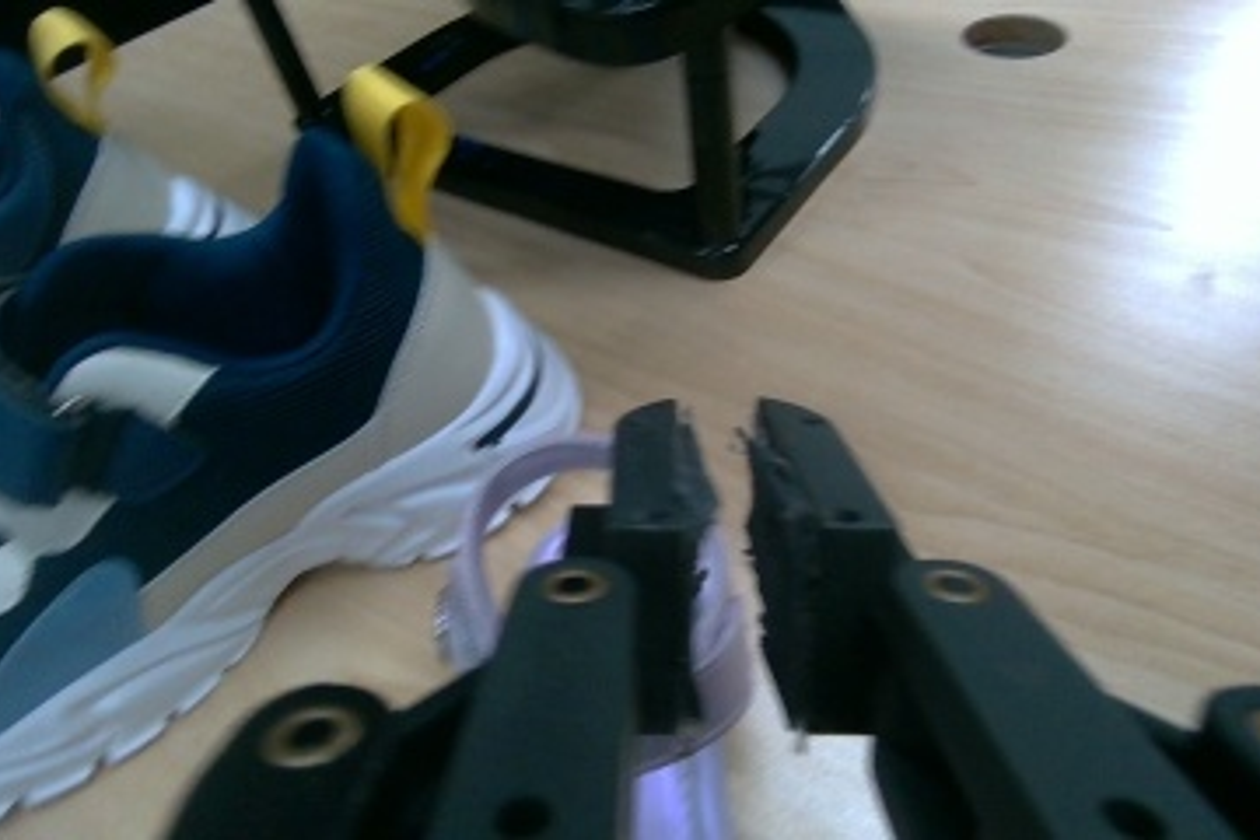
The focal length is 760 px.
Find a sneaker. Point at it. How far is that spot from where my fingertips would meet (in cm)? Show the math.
Where the fingertips would meet: pixel (713, 463), depth ≈ 11.2 cm
Sneaker: pixel (243, 400), depth ≈ 16.6 cm
Ahead = object depth − fingertip depth = 16.6 − 11.2 = 5.4 cm
Right of the fingertips ≈ -9.8 cm
Down from the fingertips ≈ -1.0 cm
Straight-line distance = √(ahead² + right² + down²) = √(5.4² + (-9.8)² + (-1.0)²) = 11.2 cm
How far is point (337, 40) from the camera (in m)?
0.49
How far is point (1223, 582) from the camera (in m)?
0.19
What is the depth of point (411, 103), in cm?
17.1
